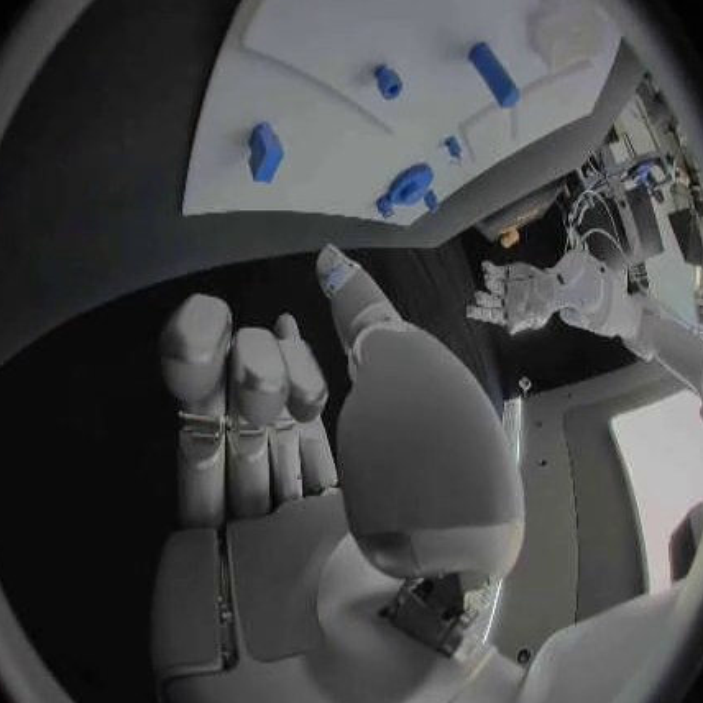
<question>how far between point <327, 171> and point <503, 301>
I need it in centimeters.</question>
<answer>38.0 centimeters</answer>
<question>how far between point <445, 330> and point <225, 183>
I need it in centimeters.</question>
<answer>153.3 centimeters</answer>
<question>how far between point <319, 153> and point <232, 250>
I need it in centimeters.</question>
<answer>13.3 centimeters</answer>
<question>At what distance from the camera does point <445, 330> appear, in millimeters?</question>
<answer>1467 millimeters</answer>
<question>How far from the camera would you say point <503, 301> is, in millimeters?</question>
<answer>376 millimeters</answer>
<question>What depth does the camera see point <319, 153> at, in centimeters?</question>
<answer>15.2 centimeters</answer>
